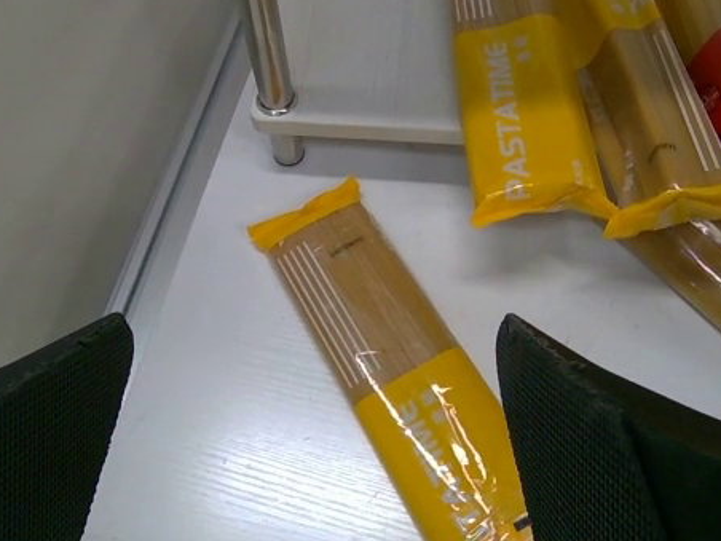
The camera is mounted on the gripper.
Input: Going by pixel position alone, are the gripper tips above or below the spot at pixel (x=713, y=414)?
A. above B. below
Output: A
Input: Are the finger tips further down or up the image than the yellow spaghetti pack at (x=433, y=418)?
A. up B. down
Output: A
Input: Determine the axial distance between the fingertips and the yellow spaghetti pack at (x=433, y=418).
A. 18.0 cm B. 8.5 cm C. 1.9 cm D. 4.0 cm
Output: B
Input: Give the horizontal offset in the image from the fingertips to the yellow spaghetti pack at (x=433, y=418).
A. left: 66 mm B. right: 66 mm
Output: B
